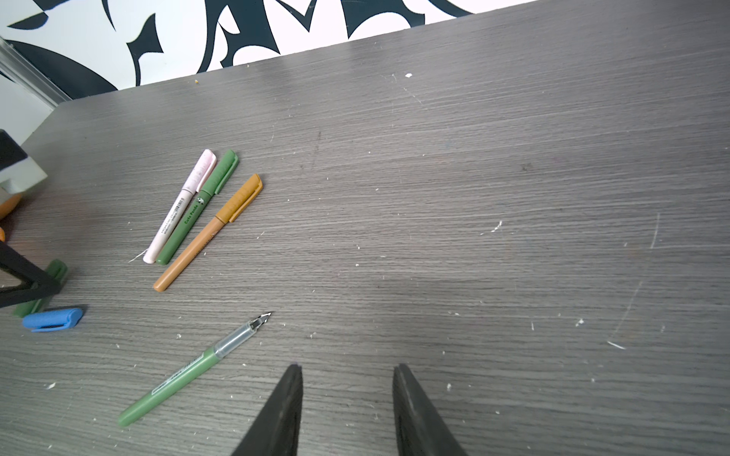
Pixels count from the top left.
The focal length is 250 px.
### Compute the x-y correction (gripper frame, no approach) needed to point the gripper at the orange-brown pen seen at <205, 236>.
In the end effector's frame, pointing the fingers straight at the orange-brown pen seen at <205, 236> calls for a shift of 136 millimeters to the left and 30 millimeters down.

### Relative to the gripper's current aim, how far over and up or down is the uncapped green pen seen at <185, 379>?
The move is 118 millimeters to the left and 89 millimeters down.

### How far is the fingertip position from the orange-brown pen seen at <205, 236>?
Around 212 millimeters, I'd say.

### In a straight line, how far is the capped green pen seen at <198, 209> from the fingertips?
My estimate: 249 millimeters.

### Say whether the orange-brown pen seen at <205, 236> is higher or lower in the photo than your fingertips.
The orange-brown pen seen at <205, 236> is higher in the photo.

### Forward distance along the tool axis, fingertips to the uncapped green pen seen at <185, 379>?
Around 61 millimeters to go.

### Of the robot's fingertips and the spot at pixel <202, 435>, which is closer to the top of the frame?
The robot's fingertips are closer to the top edge than the spot at pixel <202, 435>.

